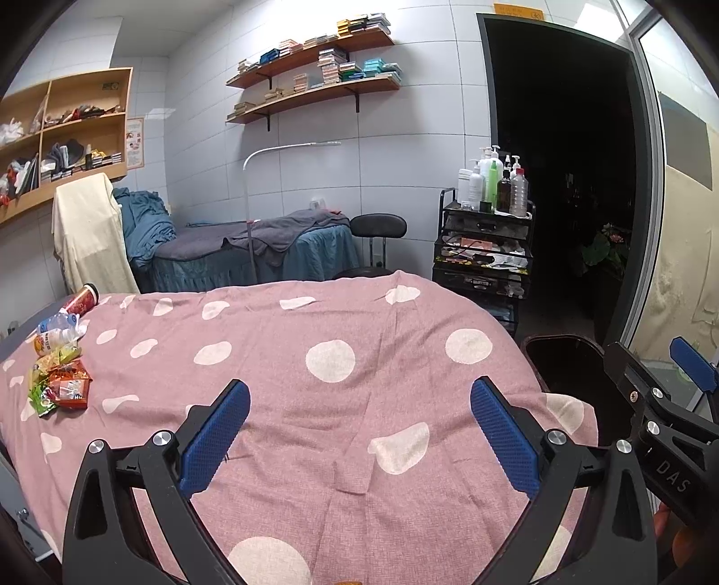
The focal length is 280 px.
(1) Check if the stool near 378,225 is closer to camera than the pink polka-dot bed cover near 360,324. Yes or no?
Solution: No.
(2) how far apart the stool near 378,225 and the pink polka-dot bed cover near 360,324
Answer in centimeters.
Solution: roughly 111.6 centimeters
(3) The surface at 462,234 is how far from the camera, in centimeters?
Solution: 91.5 centimeters or so.
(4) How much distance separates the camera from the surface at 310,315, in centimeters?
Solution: The camera is 46.3 centimeters from the surface at 310,315.
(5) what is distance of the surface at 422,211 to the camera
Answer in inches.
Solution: I'd estimate 56.2 inches.
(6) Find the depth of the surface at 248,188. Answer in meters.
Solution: About 1.850 meters.
